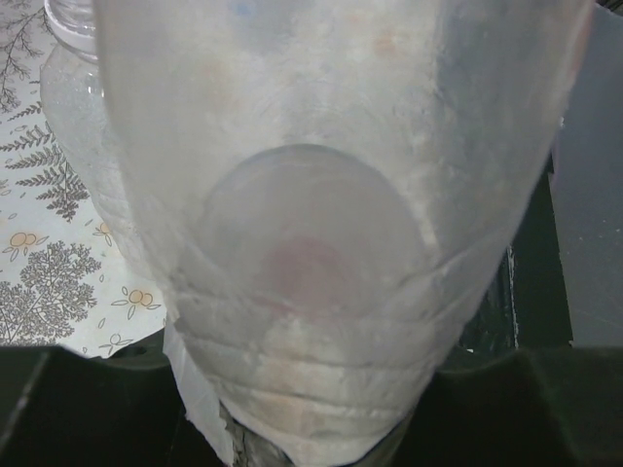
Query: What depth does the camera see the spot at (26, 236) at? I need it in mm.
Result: 277
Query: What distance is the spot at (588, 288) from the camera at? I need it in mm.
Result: 351
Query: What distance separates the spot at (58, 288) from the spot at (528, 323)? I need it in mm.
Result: 370
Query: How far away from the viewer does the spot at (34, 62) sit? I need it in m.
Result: 0.342
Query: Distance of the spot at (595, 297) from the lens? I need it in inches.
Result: 13.7
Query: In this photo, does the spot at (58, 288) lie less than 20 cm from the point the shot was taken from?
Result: No
